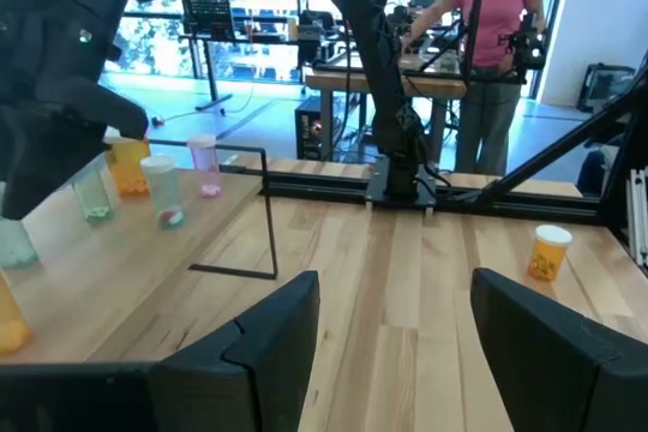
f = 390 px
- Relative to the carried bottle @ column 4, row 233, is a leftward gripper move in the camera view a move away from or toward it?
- Toward
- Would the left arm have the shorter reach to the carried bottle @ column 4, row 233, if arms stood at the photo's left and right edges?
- Yes
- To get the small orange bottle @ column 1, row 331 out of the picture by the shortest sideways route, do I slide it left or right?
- Left
